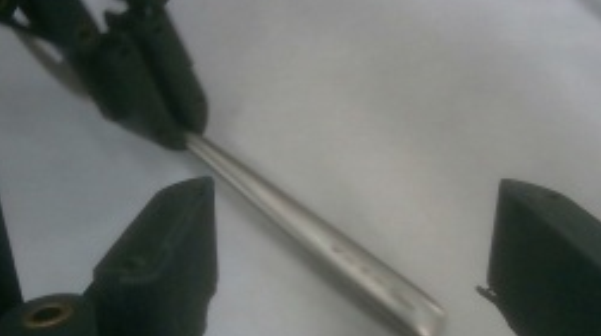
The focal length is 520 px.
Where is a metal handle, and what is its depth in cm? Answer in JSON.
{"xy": [316, 239], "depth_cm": 16.2}
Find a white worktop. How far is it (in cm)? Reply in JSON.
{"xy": [471, 72], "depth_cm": 18.8}
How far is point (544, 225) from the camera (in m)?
0.08
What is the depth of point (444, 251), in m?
0.16
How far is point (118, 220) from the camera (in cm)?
17.3
